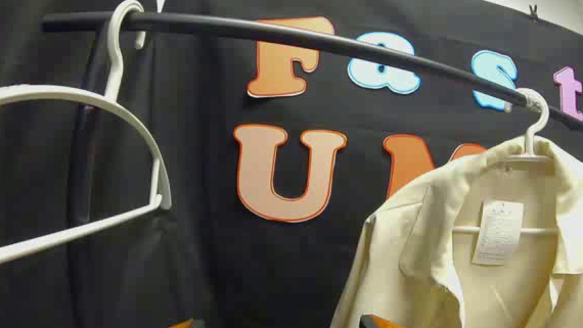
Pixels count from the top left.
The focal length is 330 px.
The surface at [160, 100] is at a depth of 101.0 centimeters.
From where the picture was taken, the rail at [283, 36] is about 25.8 centimeters away.
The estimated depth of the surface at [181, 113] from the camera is 105.4 centimeters.
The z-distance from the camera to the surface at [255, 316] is 100.1 centimeters.
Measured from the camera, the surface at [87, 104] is 20.2 centimeters away.
